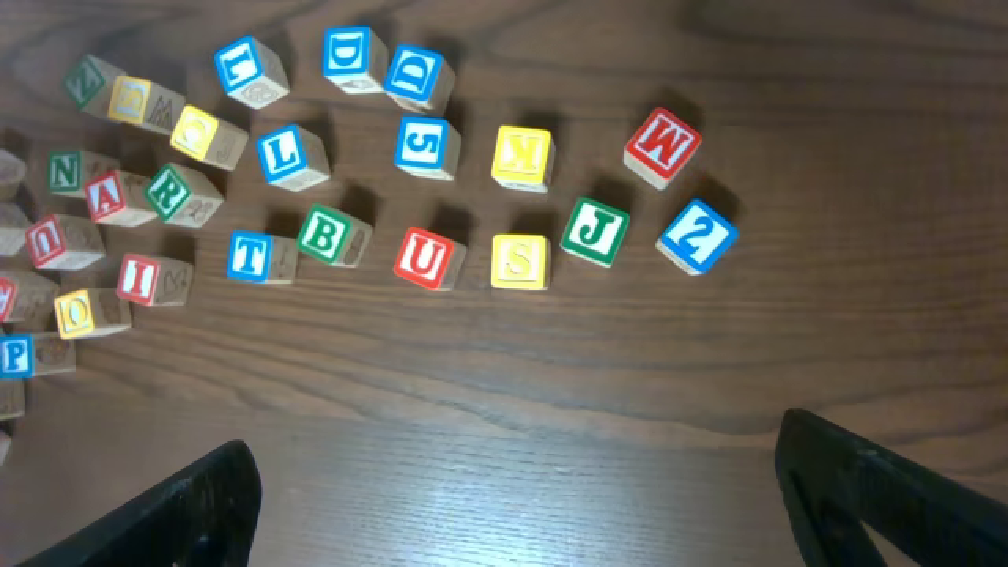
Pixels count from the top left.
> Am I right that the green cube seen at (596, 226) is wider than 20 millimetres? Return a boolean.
true
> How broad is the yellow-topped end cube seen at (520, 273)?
31 millimetres
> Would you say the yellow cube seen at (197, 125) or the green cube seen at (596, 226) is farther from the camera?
the yellow cube
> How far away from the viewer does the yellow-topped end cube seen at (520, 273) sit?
287 millimetres
